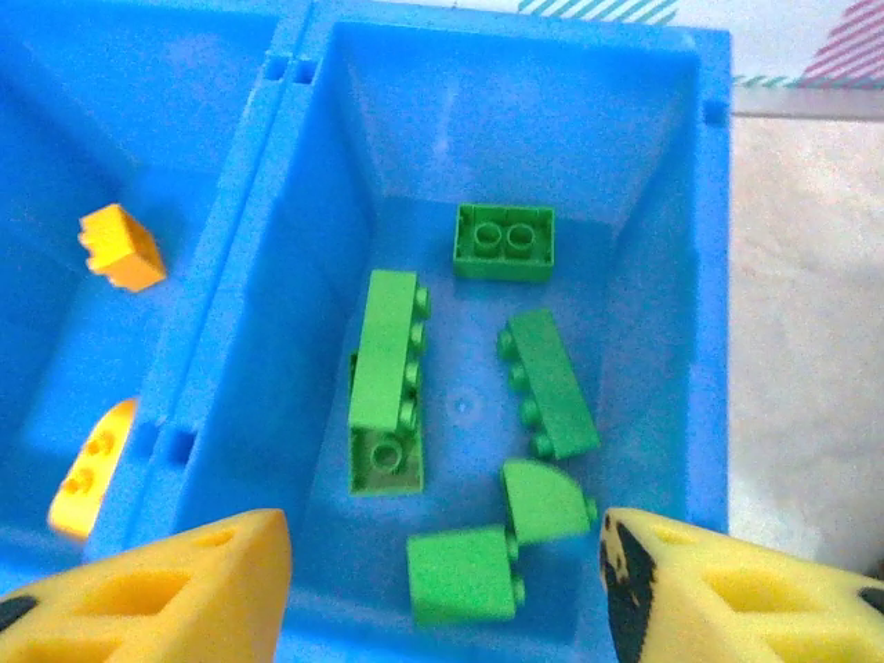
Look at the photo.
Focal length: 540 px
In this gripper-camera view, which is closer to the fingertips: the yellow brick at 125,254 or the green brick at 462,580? the green brick
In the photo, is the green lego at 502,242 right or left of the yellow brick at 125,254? right
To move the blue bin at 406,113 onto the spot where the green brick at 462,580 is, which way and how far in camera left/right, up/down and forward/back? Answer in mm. 22 millimeters to the right, 189 millimeters down and 28 millimeters back
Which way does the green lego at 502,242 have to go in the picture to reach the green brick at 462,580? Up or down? down
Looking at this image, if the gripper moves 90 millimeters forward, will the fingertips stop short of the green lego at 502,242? yes
